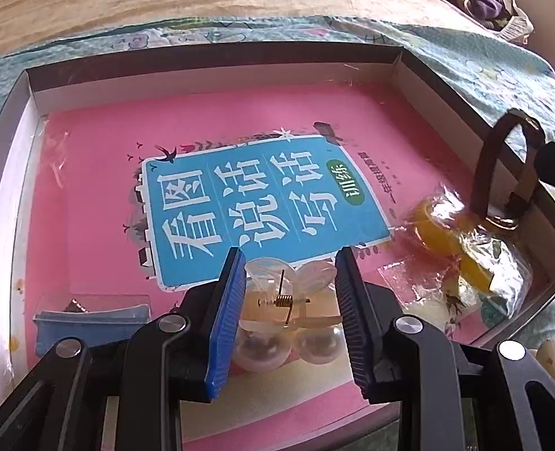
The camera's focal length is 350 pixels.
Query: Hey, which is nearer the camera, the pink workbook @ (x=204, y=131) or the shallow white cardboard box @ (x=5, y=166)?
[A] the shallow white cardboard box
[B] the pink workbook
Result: [A] the shallow white cardboard box
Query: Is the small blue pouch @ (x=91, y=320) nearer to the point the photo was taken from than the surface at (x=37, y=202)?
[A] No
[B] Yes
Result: [B] Yes
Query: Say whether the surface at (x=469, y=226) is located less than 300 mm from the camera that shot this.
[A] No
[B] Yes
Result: [B] Yes
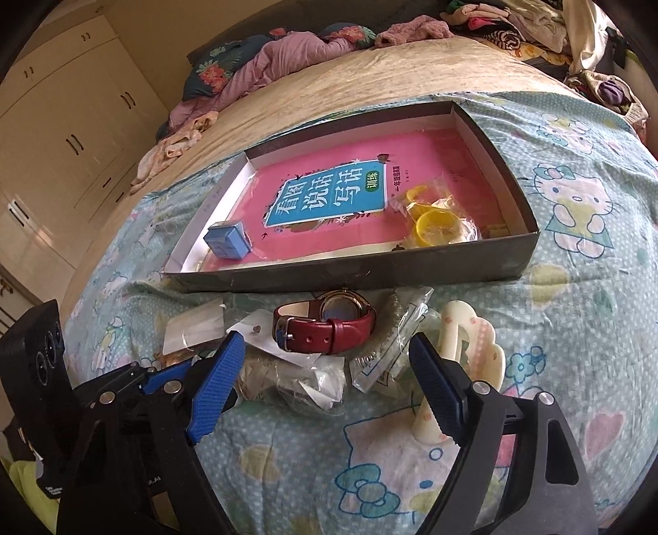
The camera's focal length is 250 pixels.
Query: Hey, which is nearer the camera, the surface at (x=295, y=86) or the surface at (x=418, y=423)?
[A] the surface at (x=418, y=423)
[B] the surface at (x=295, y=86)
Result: [A] the surface at (x=418, y=423)
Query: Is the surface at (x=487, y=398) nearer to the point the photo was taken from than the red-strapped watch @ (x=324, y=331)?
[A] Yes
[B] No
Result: [A] Yes
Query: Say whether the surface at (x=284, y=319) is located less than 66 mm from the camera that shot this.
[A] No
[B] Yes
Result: [A] No
